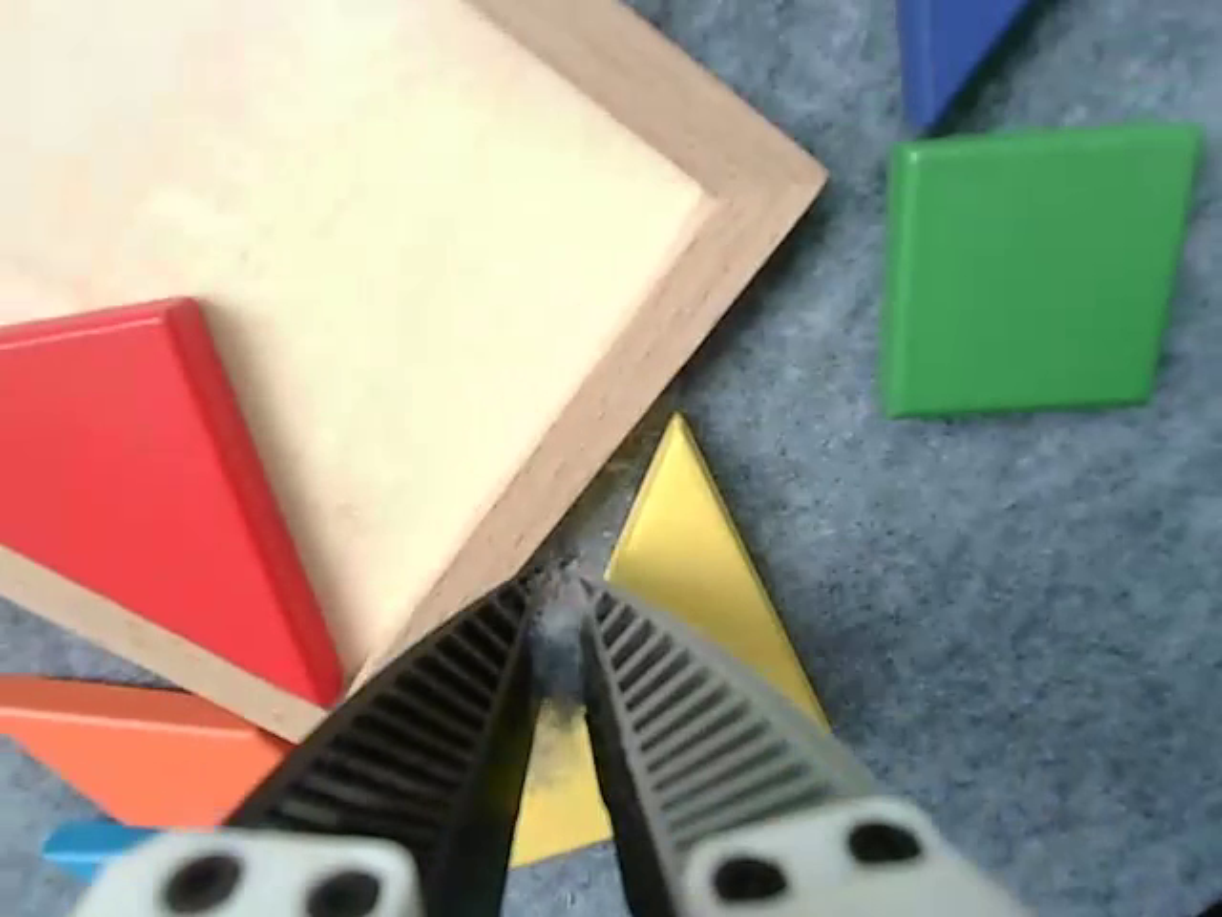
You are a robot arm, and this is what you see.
width (the green square @ [1032, 268]):
33 mm
the yellow triangle @ [688, 554] z distance from camera:
128 mm
